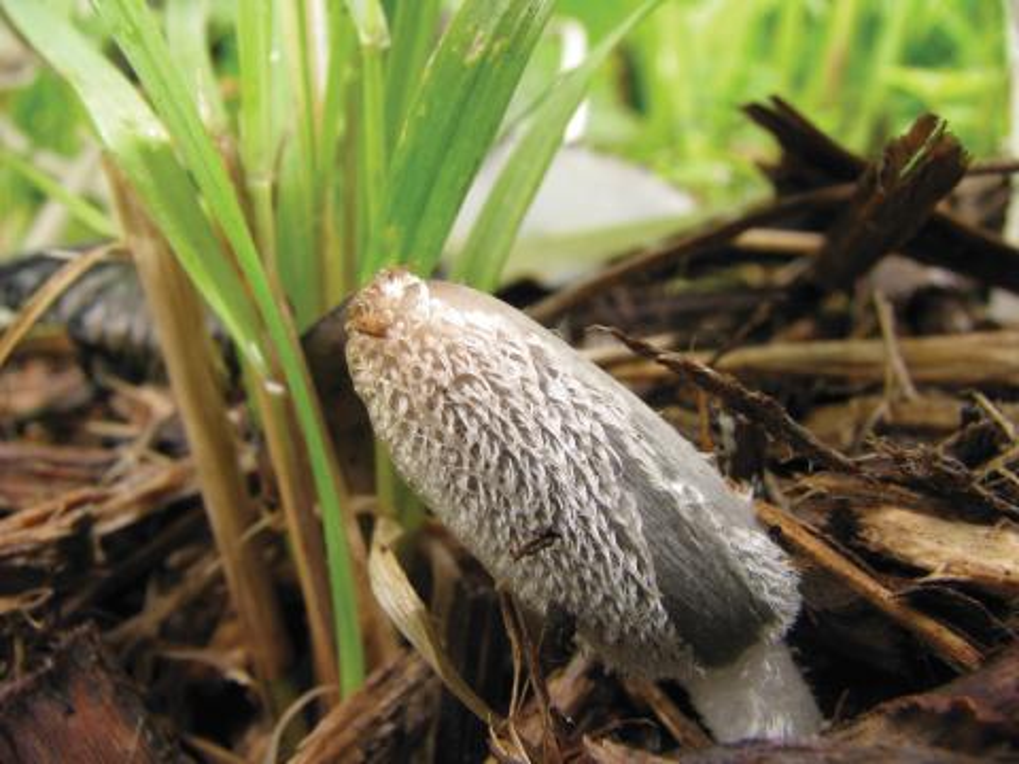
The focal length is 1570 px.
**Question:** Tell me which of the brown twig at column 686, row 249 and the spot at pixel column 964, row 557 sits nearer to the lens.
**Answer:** The spot at pixel column 964, row 557

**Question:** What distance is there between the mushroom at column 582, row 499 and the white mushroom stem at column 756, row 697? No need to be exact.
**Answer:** Roughly 24 mm

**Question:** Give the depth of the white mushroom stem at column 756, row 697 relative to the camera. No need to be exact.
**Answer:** Roughly 127 mm

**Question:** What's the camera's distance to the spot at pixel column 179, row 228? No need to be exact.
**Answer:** Roughly 131 mm

